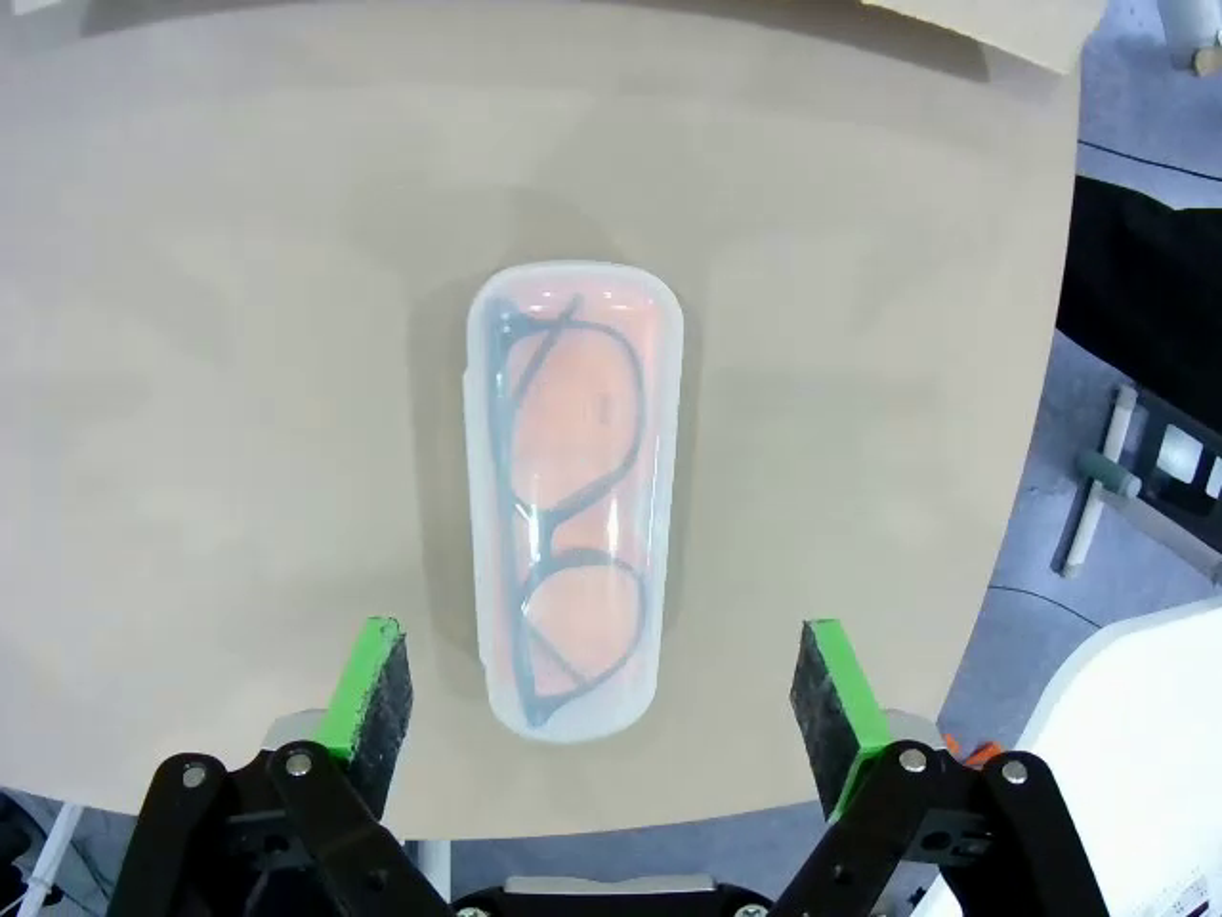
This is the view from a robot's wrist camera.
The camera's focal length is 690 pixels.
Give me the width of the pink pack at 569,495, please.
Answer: 6.9 cm
